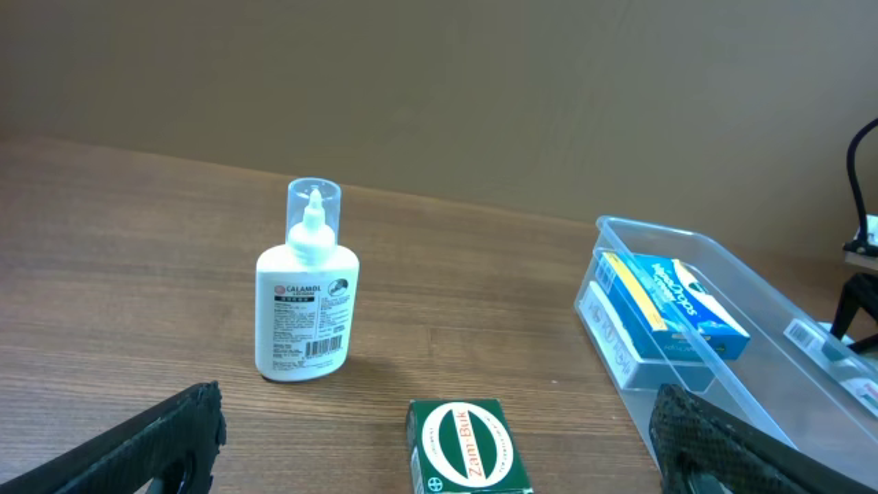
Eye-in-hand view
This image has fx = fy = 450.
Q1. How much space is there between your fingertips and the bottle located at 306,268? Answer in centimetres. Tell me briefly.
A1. Looks like 18.5 centimeters.

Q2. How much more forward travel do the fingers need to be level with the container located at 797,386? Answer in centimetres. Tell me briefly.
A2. 19.2 centimeters or so.

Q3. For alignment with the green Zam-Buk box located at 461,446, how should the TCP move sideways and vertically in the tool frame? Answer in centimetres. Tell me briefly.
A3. Move 1.4 centimeters right and 14.8 centimeters down.

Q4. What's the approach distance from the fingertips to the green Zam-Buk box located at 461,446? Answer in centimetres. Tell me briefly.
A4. Close to 11.3 centimeters.

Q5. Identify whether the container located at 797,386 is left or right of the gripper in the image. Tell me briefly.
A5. I'd say right.

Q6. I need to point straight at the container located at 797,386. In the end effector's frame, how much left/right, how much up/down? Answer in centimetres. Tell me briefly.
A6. The gripper should go 28.1 centimeters right and 17.7 centimeters down.

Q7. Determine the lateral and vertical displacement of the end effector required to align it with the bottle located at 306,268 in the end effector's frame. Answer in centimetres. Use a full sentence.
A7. It's 7.8 centimeters left and 5.4 centimeters down in the gripper's frame.

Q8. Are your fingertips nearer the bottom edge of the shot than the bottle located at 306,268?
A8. Yes.

